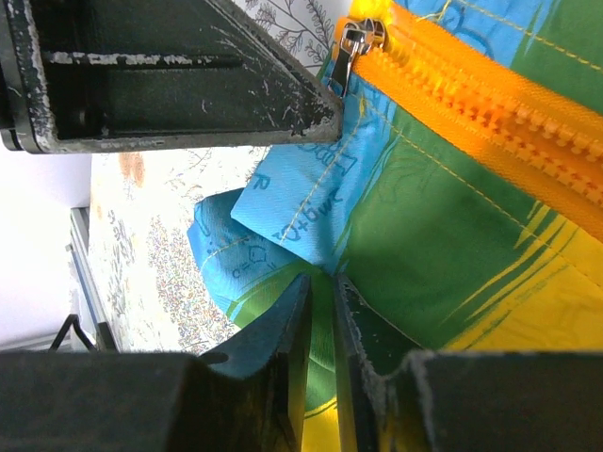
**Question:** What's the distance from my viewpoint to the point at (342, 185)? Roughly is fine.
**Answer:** 0.13 meters

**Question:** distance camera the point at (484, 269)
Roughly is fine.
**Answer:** 0.09 meters

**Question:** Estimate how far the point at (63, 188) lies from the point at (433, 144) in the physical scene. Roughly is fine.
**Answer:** 0.62 meters

